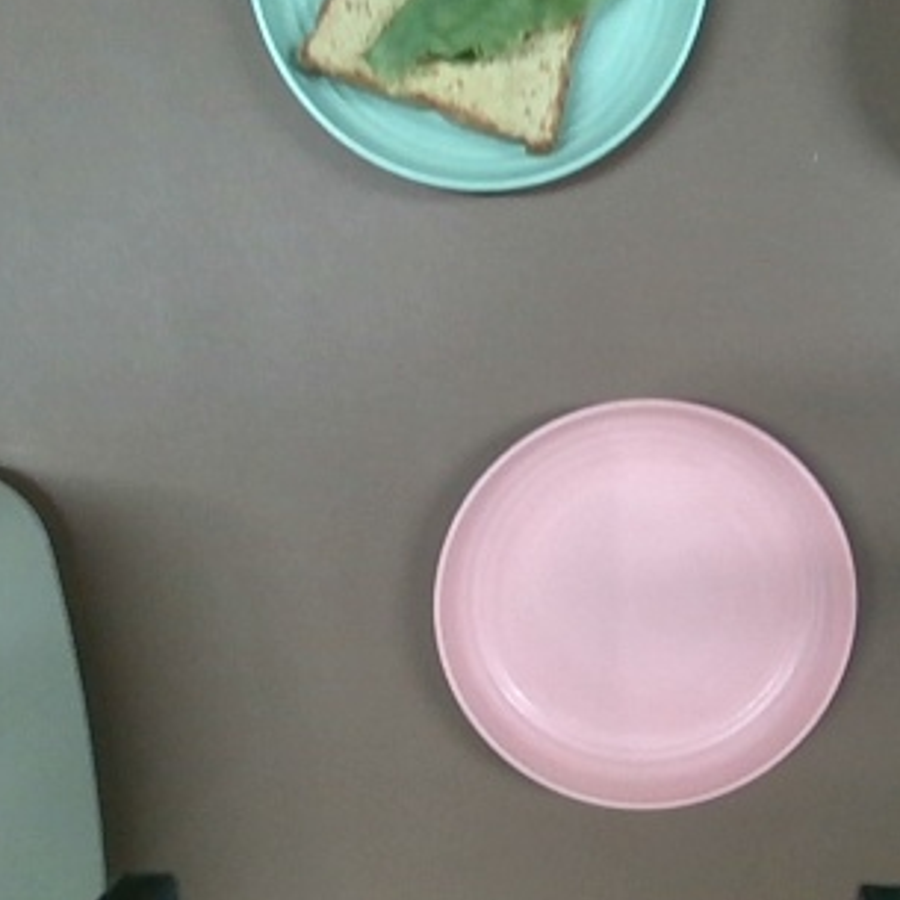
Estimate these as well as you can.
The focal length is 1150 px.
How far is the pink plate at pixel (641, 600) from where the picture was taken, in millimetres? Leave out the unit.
556
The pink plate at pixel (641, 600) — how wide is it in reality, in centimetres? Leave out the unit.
20.0
